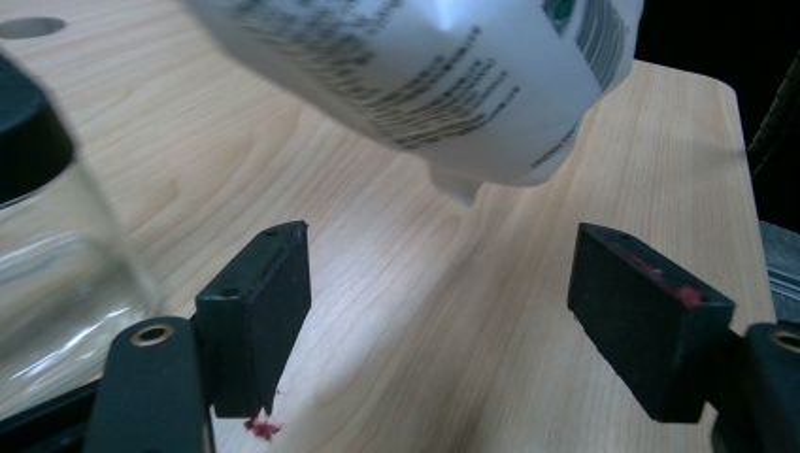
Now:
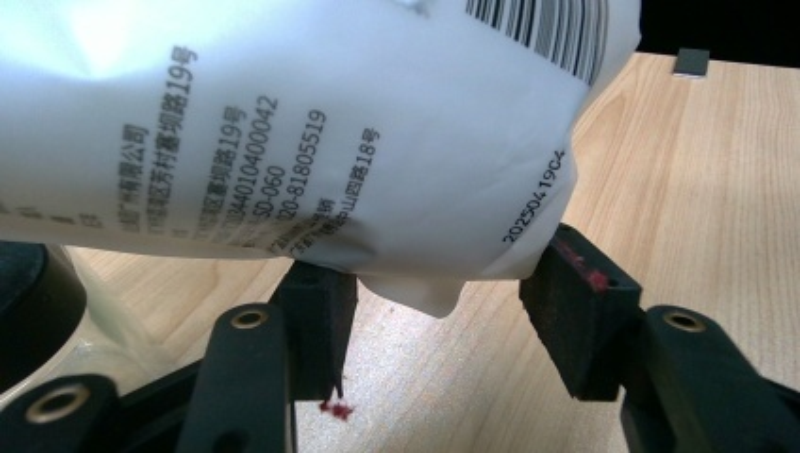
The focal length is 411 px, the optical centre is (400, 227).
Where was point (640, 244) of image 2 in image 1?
[558, 190]
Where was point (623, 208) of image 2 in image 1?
hidden
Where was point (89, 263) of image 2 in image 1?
hidden
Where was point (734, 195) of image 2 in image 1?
[634, 160]
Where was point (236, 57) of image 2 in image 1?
out of view
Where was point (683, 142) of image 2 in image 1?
[601, 118]
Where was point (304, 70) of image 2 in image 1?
out of view
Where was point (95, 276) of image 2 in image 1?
hidden
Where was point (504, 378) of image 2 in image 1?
[438, 279]
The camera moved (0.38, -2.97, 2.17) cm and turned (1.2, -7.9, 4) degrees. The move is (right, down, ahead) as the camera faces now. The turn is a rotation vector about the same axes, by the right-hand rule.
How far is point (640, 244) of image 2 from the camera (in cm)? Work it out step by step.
In image 1: (558, 190)
Lens distortion: small
Without the rotation = (558, 190) rotated by (-1.2, 7.9, -4) degrees = (624, 183)
Shift in y = 183 - 244 = -61 px
Pixels from centre = 183 - 227 = -44 px
Depth = (focal length * move down - pixels from centre * move ahead) / shift = (411 * (-2.97) - (-44) * 2.17) / (-61) = (-1220.67 - (-95.48)) / (-61) = -1125.19 / (-61) = 18.4 cm
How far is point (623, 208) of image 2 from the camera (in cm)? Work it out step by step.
In image 1: hidden, so can't triangulate
Depth: about 19.9 cm
